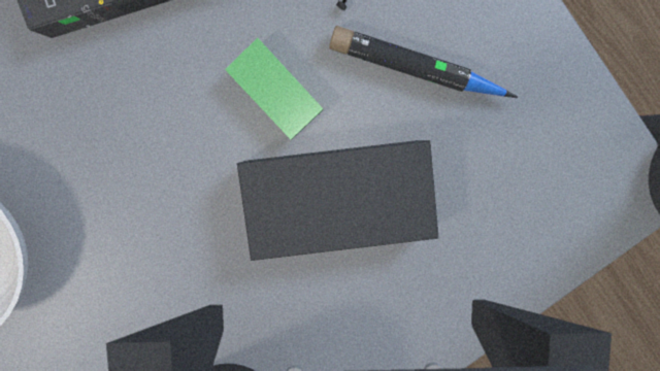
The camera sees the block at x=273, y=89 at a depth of 0.271 m.
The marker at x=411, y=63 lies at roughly 0.270 m from the camera.
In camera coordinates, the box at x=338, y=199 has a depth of 0.263 m.
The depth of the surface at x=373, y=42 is 0.268 m.
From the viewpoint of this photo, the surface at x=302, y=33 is 0.281 m away.
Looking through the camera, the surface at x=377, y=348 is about 0.309 m away.
